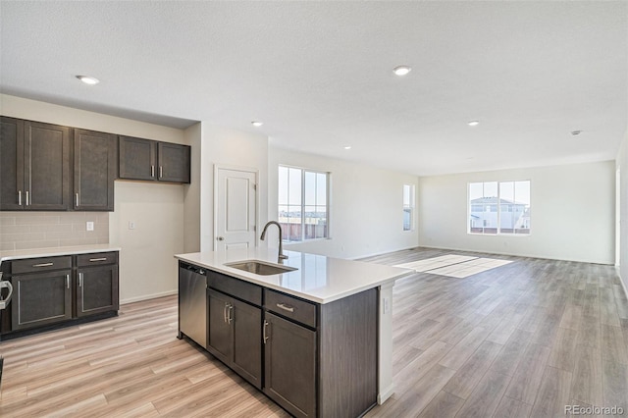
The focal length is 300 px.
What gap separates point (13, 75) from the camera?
9.18 feet

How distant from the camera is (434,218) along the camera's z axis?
34.2ft

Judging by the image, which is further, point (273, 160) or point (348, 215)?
point (348, 215)

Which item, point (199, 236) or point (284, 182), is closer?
point (199, 236)

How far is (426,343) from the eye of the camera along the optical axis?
305cm

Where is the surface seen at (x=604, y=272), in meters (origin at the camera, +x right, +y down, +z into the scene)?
(6.32, 1.38, 6.50)

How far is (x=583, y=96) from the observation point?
10.5 ft

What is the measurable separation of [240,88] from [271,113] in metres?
0.81

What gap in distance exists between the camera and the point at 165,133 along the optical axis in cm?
453

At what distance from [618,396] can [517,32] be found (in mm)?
2701

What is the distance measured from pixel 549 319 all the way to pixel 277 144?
4.92 m

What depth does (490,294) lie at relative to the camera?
15.6ft

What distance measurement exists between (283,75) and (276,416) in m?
2.72

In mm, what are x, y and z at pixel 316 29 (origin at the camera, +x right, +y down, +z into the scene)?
(17, -1230, 2055)

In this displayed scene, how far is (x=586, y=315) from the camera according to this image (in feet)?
12.6

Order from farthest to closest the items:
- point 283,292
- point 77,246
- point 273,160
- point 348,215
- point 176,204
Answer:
1. point 348,215
2. point 273,160
3. point 176,204
4. point 77,246
5. point 283,292

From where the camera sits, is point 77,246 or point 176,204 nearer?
point 77,246

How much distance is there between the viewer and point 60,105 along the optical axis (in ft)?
11.9

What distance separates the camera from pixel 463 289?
5.02 metres

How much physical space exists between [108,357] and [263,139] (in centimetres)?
359

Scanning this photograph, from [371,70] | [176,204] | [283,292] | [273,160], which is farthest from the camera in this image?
[273,160]

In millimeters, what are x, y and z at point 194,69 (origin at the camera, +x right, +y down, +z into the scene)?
(-1065, -1249, 2672)

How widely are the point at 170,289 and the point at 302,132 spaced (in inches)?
128
